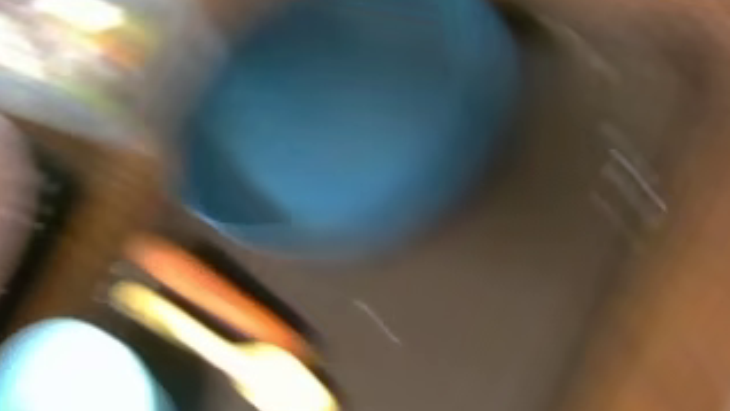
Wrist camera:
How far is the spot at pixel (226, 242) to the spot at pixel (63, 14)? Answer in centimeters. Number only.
30.5
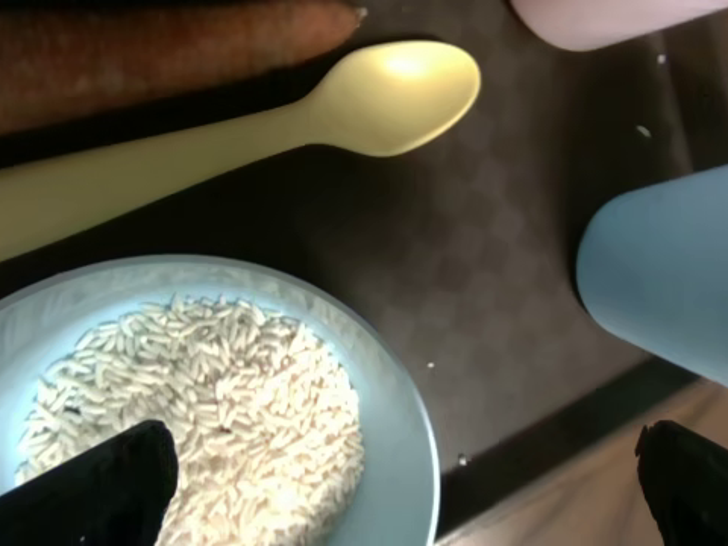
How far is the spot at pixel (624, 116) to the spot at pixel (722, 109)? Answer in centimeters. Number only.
5.1
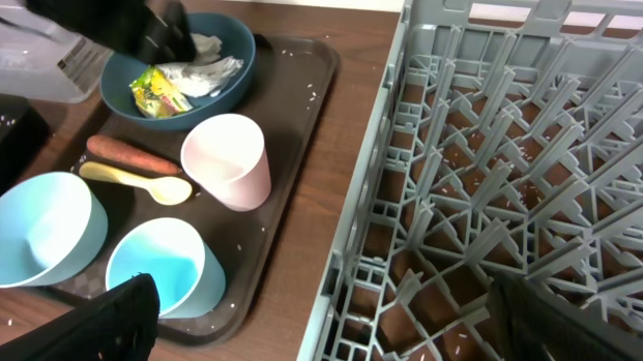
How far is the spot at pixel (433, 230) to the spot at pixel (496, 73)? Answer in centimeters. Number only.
21.2
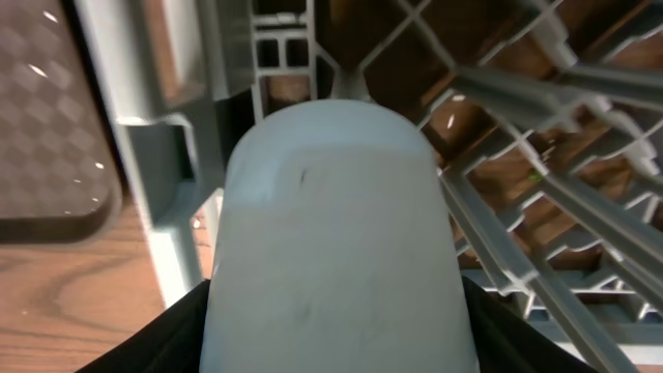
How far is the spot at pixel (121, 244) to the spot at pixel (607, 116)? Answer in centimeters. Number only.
28.4
